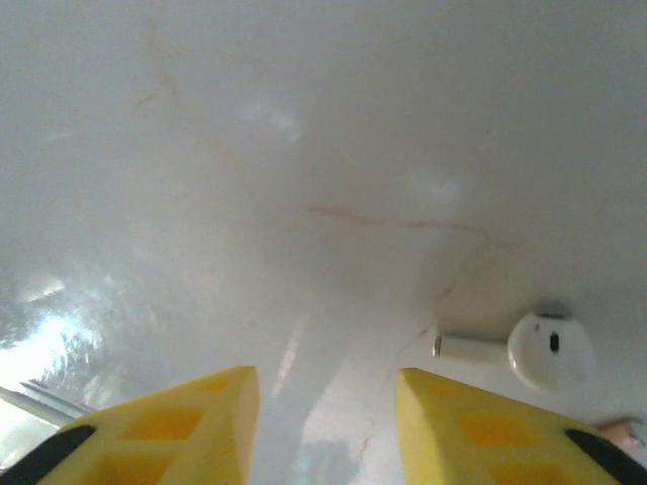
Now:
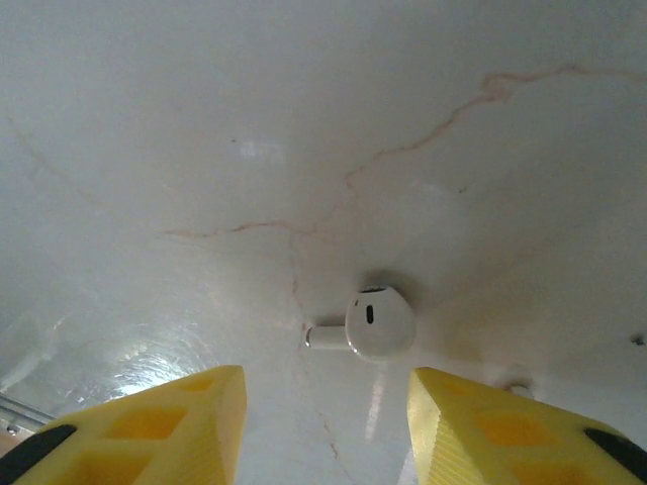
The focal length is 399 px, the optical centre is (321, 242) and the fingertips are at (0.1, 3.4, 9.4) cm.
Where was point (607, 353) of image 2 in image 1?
out of view
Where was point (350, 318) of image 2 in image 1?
[522, 341]
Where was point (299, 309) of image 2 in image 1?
[431, 315]
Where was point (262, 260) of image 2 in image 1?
[423, 260]
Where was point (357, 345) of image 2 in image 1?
[525, 370]
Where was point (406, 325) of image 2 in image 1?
[590, 361]
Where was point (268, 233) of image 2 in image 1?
[453, 237]
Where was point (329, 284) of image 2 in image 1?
[492, 299]
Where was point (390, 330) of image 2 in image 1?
[576, 365]
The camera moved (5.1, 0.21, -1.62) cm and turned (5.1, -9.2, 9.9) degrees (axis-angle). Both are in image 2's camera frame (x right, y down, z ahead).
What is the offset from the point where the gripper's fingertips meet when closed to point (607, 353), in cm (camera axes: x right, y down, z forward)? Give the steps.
Match in image 1: out of view, so can't triangulate
Depth ~ 8.0 cm
Right of the camera = (x - centre x) * depth / focal length = (607 - 321) * 8.0 / 399 = 5.7 cm
Down from the camera = (y - centre y) * depth / focal length = (353 - 242) * 8.0 / 399 = 2.2 cm
Offset = (right, down, depth) - fingertips = (5.7, 2.2, 8.0) - (0.1, 3.4, 9.4) = (5.6, -1.2, -1.4) cm
Between the fingers? no
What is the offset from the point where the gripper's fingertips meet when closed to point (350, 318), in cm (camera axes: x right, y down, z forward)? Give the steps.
Match in image 1: (522, 341)
Lens distortion: small
Corrected for the turn = (522, 341) rotated by (-5.1, 9.2, -9.9) degrees = (636, 345)
Parallax in x = 636 - 350 = 286 px
Pixels from centre = 636 - 321 = 315 px
Depth = (focal length * move right - pixels from centre * move ahead) / parallax = (399 * 5.1 - 315 * (-1.62)) / 286 = (2034.9 - (-510.3)) / 286 = 2545.2 / 286 = 8.9 cm
Right of the camera = (x - centre x) * depth / focal length = (350 - 321) * 8.9 / 399 = 0.6 cm
Down from the camera = (y - centre y) * depth / focal length = (318 - 242) * 8.9 / 399 = 1.7 cm
Offset = (right, down, depth) - fingertips = (0.6, 1.7, 8.9) - (0.1, 3.4, 9.4) = (0.5, -1.7, -0.5) cm
Between the fingers? maybe
